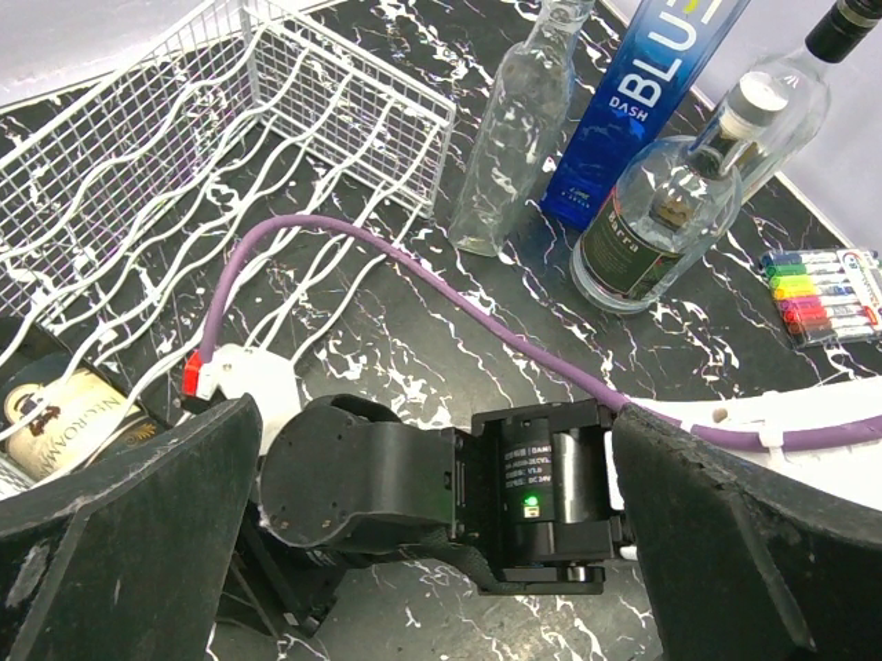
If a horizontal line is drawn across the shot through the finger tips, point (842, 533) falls below it.
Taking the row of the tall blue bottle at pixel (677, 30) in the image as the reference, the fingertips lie below it.
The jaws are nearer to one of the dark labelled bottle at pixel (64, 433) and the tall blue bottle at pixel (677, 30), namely the dark labelled bottle.
